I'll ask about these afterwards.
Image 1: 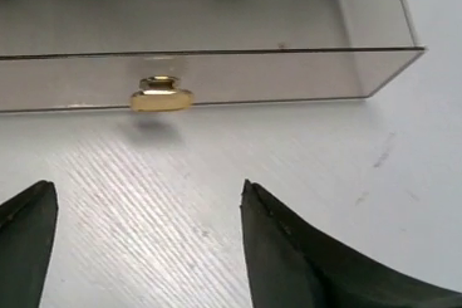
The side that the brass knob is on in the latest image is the left.
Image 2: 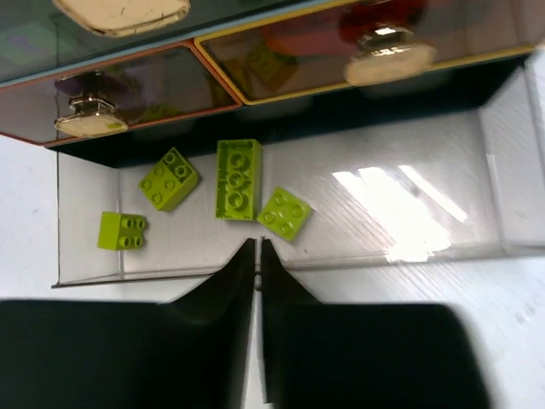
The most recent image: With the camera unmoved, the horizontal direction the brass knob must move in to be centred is left.
